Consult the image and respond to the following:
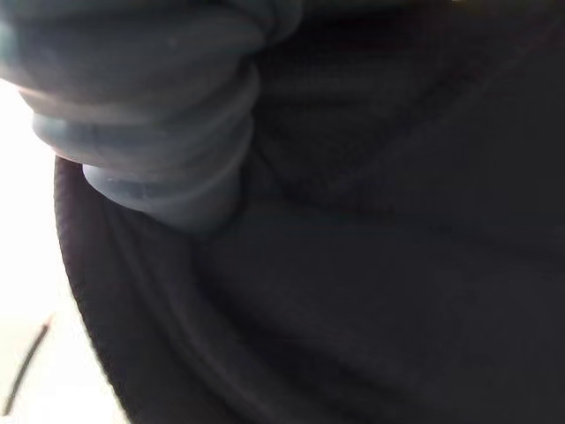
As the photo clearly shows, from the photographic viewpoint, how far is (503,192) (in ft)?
0.293

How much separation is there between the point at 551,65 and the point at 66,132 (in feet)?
0.452

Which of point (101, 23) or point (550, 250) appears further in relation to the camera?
point (550, 250)

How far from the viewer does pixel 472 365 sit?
0.267ft

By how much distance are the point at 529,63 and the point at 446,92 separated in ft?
0.093

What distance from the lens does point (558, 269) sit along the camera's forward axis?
8.1 centimetres

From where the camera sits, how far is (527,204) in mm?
87

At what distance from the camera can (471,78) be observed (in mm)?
87

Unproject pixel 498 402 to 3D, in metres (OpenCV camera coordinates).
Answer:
(0.065, 0.051, 0.079)

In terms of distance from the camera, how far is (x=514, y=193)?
0.291ft

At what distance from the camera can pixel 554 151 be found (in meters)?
0.085

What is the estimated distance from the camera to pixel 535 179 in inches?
3.43

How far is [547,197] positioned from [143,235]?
0.119 m

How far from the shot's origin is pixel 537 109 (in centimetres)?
8.6

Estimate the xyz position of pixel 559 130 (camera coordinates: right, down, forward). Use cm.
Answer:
(8.9, -2.9, 8.5)

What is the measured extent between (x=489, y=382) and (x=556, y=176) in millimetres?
66

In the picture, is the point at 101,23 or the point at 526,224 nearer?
the point at 101,23

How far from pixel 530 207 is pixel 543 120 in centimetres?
2.7

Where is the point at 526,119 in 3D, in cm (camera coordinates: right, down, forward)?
(8.1, -3.3, 8.8)
